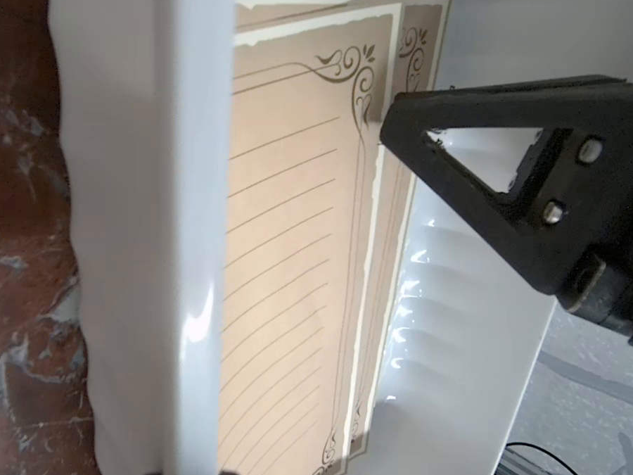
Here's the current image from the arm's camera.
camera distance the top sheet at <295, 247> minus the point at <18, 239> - 9 cm
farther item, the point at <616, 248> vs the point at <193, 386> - the point at <616, 248>
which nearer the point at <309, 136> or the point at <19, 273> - the point at <19, 273>
